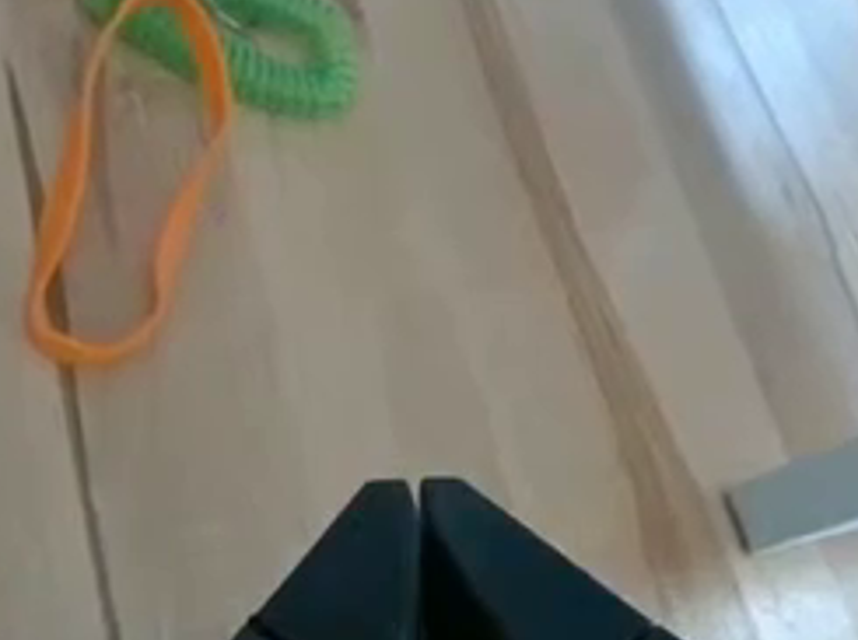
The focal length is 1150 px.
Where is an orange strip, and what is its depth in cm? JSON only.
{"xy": [68, 351], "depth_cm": 19.0}
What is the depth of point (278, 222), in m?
0.227
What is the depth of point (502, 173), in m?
0.266
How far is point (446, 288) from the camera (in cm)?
24.2
